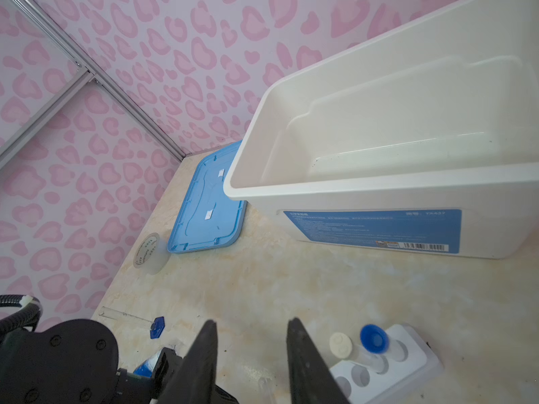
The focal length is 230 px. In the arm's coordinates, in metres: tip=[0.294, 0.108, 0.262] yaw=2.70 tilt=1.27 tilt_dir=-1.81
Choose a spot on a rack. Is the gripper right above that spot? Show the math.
Rack: at (393, 360)
Where the gripper would land: (364, 383)
Offset right in the image ≈ 0.032 m
Offset up in the image ≈ 0.015 m
Image right, in the arm's axes = (cos(yaw), sin(yaw)) = (cos(2.70), sin(2.70)) = (-0.904, 0.427)
Image up, in the arm's axes = (-sin(yaw), cos(yaw)) = (-0.427, -0.904)
Move = offset right × image right + offset up × image up = 0.032 × (-0.904, 0.427) + 0.015 × (-0.427, -0.904) = (-0.035, 0.000) m
Target = tip + move = (0.294, 0.108) + (-0.035, 0.000) = (0.259, 0.108) m
Length of the move = √((-0.035)² + 0.000²) = 0.035 m
Lined up (within 0.02 m)? 0.035 ≥ 0.02, so no
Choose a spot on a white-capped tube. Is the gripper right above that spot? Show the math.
White-capped tube: at (341, 344)
Where the gripper would land: (364, 383)
Offset right in the image ≈ 0.014 m (as if seen from straight overhead; perspective puts the point's pixel left of the landing spot)
Offset up in the image ≈ 0.010 m
Image right, in the arm's axes = (cos(yaw), sin(yaw)) = (cos(2.70), sin(2.70)) = (-0.904, 0.427)
Image up, in the arm's axes = (-sin(yaw), cos(yaw)) = (-0.427, -0.904)
Move = offset right × image right + offset up × image up = 0.014 × (-0.904, 0.427) + 0.010 × (-0.427, -0.904) = (-0.017, -0.003) m
Target = tip + move = (0.294, 0.108) + (-0.017, -0.003) = (0.277, 0.105) m
Length of the move = √((-0.017)² + (-0.003)²) = 0.017 m
Lined up (within 0.02 m)? 0.017 < 0.02, so yes
